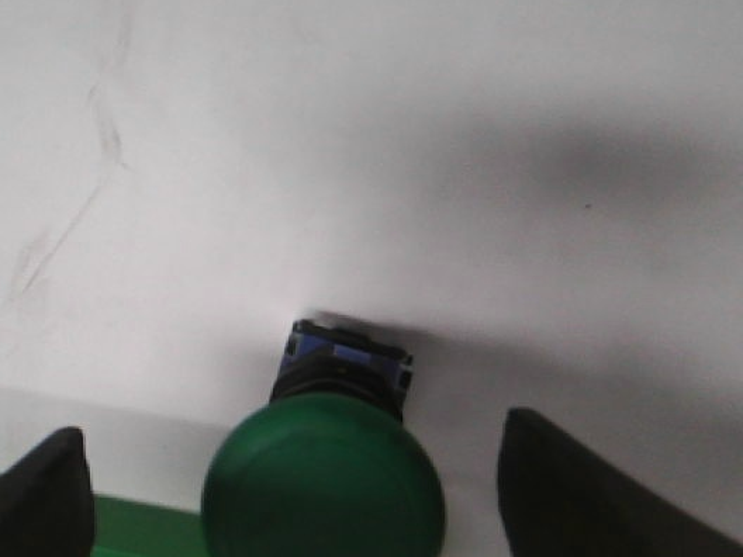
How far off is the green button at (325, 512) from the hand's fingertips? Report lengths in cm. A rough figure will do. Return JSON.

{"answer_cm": 1}

